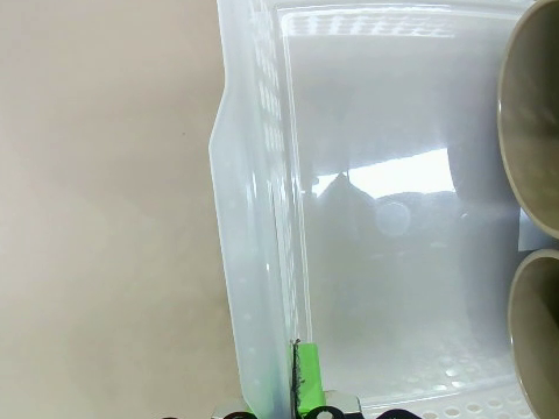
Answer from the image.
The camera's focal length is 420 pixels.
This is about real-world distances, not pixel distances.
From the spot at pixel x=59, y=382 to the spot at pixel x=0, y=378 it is 0.05 metres.
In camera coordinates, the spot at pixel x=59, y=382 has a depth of 0.21 metres.
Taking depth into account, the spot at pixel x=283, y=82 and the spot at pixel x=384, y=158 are 0.06 metres apart.
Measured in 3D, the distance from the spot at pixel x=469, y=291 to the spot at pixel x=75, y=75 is 0.22 metres.
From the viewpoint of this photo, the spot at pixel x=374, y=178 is 0.19 metres away.
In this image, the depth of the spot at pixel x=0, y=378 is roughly 0.21 metres.
